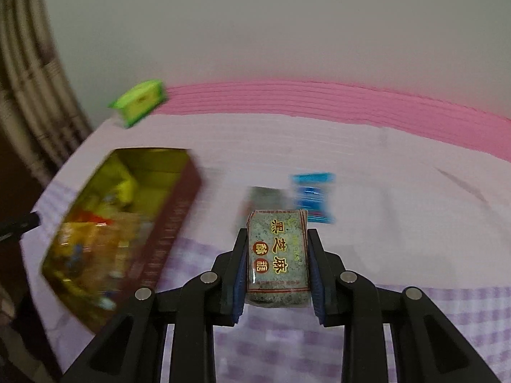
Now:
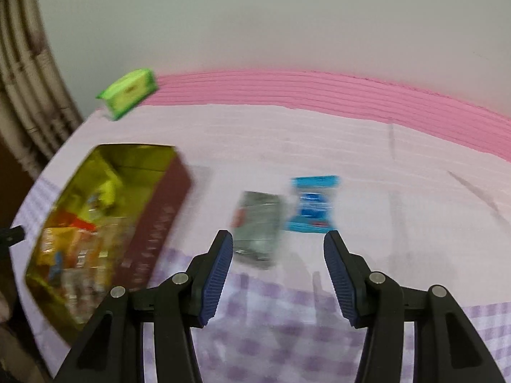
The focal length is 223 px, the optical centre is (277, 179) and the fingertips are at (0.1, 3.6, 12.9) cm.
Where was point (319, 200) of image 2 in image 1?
[316, 194]
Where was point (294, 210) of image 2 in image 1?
[294, 202]
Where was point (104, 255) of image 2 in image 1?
[122, 245]
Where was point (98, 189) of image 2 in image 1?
[114, 189]
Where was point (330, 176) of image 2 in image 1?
[327, 174]
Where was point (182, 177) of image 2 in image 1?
[195, 177]
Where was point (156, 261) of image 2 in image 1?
[171, 248]
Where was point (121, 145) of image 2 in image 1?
[137, 149]
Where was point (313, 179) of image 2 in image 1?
[312, 176]
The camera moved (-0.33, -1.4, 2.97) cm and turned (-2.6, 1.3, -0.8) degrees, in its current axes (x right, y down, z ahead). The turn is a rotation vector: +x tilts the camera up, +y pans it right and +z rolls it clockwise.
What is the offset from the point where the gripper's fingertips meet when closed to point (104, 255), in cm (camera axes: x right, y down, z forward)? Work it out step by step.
Same point in image 1: (122, 245)
Lens distortion: too large to triangulate
Estimated depth ≈ 14.6 cm
Right of the camera ≈ -15.6 cm
Down from the camera ≈ 6.9 cm
Offset = (right, down, depth) - fingertips = (-15.6, 6.9, 14.6) - (0.1, 3.6, 12.9) = (-15.7, 3.3, 1.7) cm
Between the fingers? no
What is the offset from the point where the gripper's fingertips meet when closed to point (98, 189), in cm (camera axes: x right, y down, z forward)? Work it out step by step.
Same point in image 1: (114, 189)
Lens distortion: too large to triangulate
Estimated depth ≈ 21.9 cm
Right of the camera ≈ -23.4 cm
Down from the camera ≈ 1.3 cm
Offset = (right, down, depth) - fingertips = (-23.4, 1.3, 21.9) - (0.1, 3.6, 12.9) = (-23.5, -2.3, 9.0) cm
Between the fingers? no
